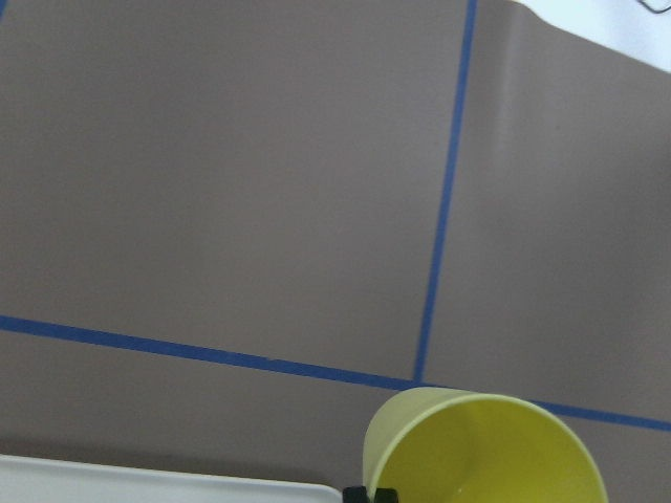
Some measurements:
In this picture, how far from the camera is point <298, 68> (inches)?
about 17.3 inches
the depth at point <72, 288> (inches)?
about 14.2 inches
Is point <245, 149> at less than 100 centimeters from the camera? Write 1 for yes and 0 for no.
1
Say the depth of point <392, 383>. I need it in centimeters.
about 42.7 centimeters
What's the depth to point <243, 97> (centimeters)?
about 42.1 centimeters
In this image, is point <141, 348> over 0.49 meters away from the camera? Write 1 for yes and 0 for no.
0
